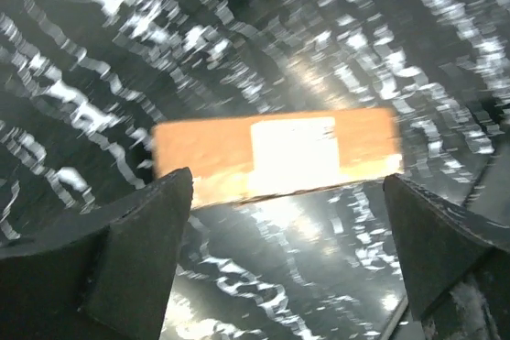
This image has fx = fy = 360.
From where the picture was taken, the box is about 30.7 cm away.
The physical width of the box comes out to 7.2 cm.
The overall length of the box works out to 23.4 cm.
